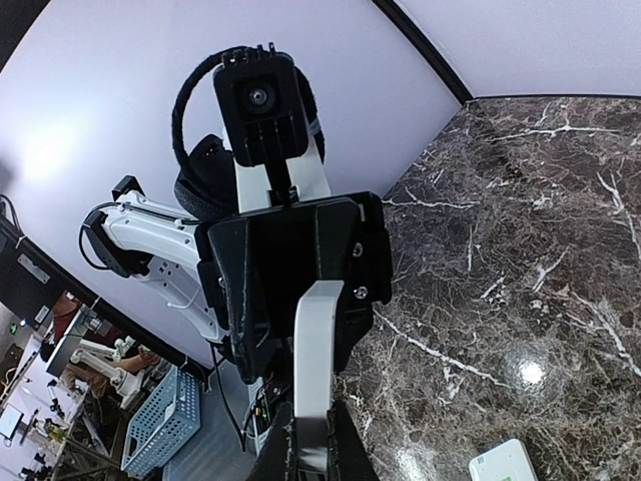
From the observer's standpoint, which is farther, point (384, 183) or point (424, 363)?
point (384, 183)

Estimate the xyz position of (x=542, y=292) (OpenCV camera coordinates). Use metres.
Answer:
(0.262, 0.057, 0.326)

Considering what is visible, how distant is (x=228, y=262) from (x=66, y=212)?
2.478ft

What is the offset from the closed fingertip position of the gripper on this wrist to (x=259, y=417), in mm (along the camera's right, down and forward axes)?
(-94, 271, 477)

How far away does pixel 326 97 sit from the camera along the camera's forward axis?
729 mm

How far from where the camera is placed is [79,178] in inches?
25.68

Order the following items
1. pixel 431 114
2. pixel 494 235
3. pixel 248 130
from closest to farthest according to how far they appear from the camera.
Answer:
pixel 248 130
pixel 494 235
pixel 431 114

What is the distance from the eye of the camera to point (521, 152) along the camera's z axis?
0.489 meters

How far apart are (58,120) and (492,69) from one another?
3.203 feet

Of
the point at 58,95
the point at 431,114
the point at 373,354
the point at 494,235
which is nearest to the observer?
the point at 494,235

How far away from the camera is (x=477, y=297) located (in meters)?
0.400

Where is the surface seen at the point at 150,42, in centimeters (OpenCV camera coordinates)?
(-34.9, -43.3, 60.7)

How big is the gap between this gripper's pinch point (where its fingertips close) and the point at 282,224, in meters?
0.086

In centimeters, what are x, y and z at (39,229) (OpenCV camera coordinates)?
(-66.1, -2.8, 65.7)

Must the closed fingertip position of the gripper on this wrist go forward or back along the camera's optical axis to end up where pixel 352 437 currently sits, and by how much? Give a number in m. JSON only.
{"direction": "back", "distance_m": 0.022}

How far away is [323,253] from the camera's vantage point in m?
0.134

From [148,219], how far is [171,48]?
0.492 metres

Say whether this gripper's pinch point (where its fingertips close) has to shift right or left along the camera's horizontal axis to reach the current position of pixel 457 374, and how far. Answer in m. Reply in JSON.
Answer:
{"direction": "right", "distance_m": 0.168}

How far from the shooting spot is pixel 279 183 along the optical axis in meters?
0.171

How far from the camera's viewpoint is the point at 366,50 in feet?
2.359

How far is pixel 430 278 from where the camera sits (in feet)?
1.610

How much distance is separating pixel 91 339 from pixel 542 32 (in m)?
1.627

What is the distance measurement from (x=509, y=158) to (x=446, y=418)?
42.6 cm

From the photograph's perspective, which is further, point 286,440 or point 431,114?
point 431,114

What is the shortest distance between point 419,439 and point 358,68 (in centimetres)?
74.1

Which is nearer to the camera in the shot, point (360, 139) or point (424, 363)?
point (424, 363)

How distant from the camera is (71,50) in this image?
562 millimetres
